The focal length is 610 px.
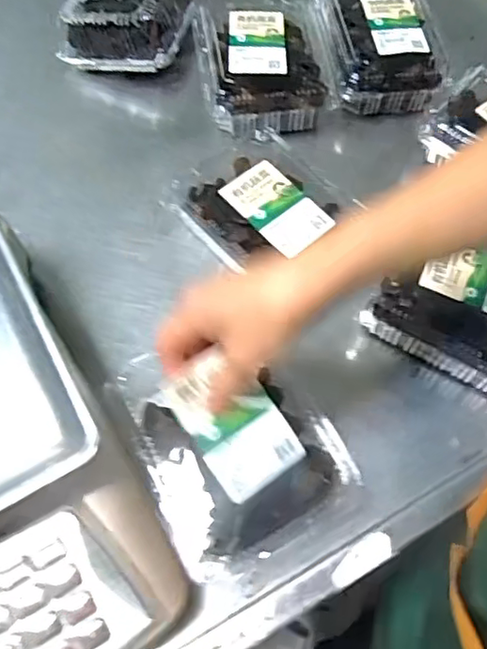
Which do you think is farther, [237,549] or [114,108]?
[114,108]

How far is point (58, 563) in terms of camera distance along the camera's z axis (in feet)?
1.29

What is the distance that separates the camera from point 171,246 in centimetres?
58.0

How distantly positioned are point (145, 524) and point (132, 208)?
1.035ft

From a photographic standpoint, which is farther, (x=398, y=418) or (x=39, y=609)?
(x=398, y=418)

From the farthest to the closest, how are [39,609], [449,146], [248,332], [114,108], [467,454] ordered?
[114,108] > [449,146] > [467,454] > [39,609] > [248,332]

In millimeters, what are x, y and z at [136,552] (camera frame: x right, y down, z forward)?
(-66, 143, 402)

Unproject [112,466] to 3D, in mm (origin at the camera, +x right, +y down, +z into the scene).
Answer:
(-82, 90, 405)

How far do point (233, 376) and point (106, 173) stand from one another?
0.34m

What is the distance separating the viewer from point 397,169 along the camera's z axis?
0.62 metres

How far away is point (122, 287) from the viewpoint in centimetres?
56.1

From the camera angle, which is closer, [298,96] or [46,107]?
[298,96]

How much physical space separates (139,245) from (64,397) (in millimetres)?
232

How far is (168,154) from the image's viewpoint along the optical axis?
0.63m

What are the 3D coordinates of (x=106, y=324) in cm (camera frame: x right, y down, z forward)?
(-11.7, -0.1, 54.5)

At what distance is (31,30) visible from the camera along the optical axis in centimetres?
70.6

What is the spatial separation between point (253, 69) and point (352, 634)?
0.55 metres

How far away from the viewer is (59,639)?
38.9 cm

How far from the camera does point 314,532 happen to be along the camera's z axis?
0.46 metres

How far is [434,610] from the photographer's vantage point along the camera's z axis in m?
0.53

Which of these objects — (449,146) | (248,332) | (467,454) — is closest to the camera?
(248,332)

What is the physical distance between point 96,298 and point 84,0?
0.34 meters

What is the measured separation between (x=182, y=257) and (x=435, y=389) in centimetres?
26.0
